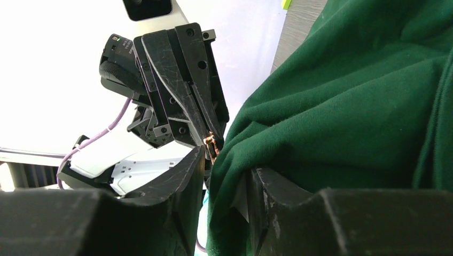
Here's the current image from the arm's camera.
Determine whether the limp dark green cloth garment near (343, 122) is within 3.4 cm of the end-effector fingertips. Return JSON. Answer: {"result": false}
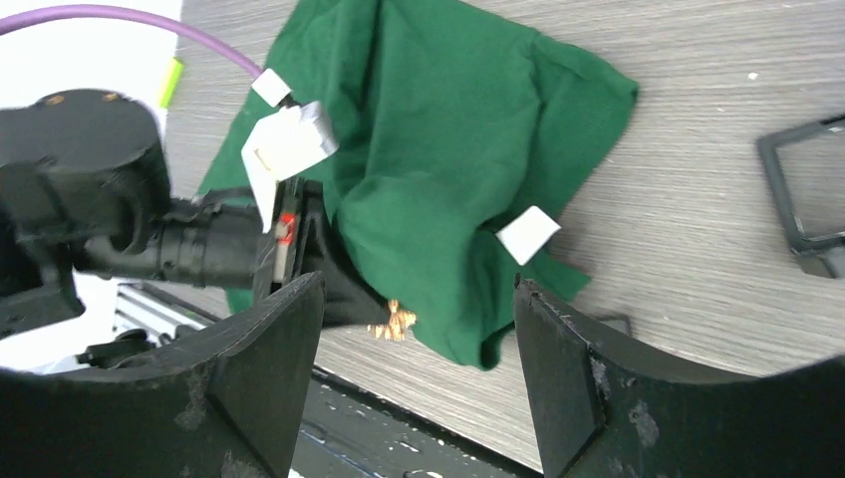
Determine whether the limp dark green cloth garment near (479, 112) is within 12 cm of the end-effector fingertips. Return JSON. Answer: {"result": false}
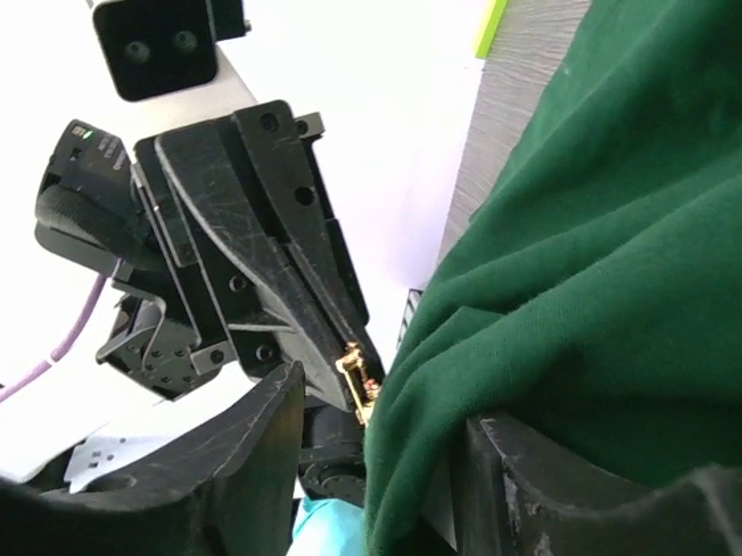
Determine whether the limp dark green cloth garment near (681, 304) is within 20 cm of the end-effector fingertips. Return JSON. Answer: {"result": true}
